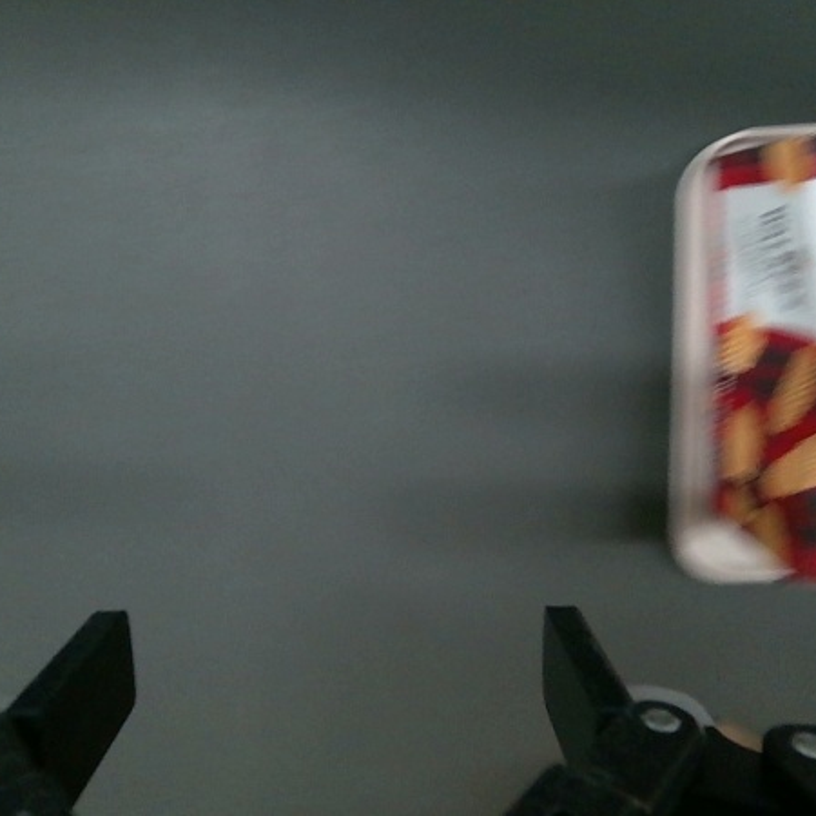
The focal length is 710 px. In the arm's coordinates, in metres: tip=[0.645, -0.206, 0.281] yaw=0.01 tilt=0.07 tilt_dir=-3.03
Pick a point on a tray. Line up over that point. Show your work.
Tray: at (688, 365)
Spot straight below the gripper: (394, 397)
Offset right in the picture: about 0.175 m
Offset up in the picture: about 0.019 m
Picture right, in the arm's axes = (cos(yaw), sin(yaw)) = (cos(0.01), sin(0.01)) = (1.000, 0.010)
Picture up, in the arm's axes = (-sin(yaw), cos(yaw)) = (-0.010, 1.000)
Move = offset right * picture right + offset up * picture up = 0.175 * (1.000, 0.010) + 0.019 * (-0.010, 1.000) = (0.175, 0.021) m
Goal = tip + move = (0.645, -0.206) + (0.175, 0.021) = (0.820, -0.185) m
Distance to move = sqrt(0.175^2 + 0.021^2) = 0.176 m
Lined up before moving (within 0.02 m)? 0.176 >= 0.02, so no
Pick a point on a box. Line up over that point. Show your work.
Box: at (802, 354)
Spot straight below the gripper: (394, 397)
Offset right in the picture: about 0.203 m
Offset up in the picture: about 0.035 m
Picture right, in the arm's axes = (cos(yaw), sin(yaw)) = (cos(0.01), sin(0.01)) = (1.000, 0.010)
Picture up, in the arm's axes = (-sin(yaw), cos(yaw)) = (-0.010, 1.000)
Move = offset right * picture right + offset up * picture up = 0.203 * (1.000, 0.010) + 0.035 * (-0.010, 1.000) = (0.203, 0.037) m
Goal = tip + move = (0.645, -0.206) + (0.203, 0.037) = (0.848, -0.169) m
Distance to move = sqrt(0.203^2 + 0.037^2) = 0.206 m
Lined up before moving (within 0.02 m)? 0.206 >= 0.02, so no
